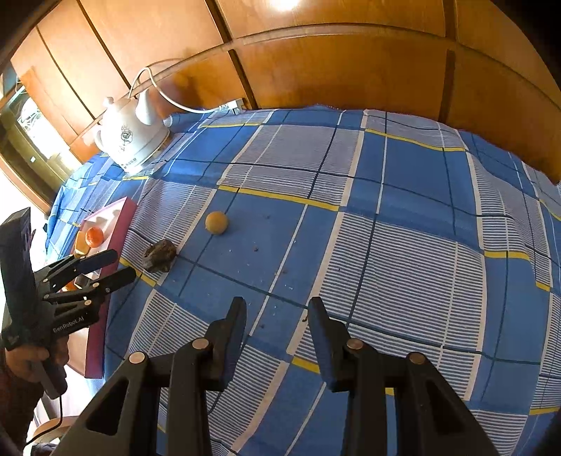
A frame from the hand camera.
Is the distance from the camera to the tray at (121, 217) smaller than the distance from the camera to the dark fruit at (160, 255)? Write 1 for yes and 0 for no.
0

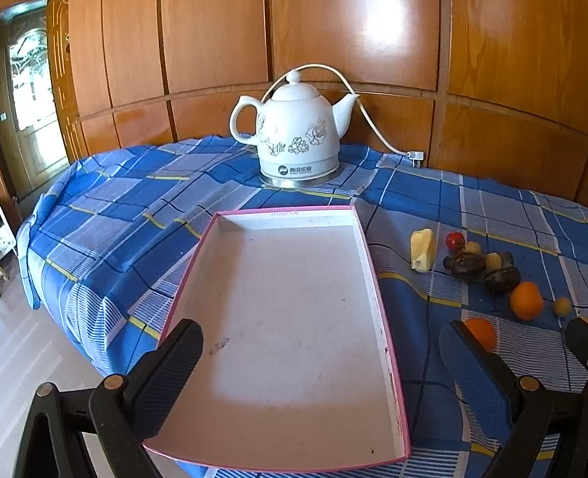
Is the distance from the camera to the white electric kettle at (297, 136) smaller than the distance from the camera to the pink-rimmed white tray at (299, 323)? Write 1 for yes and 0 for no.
0

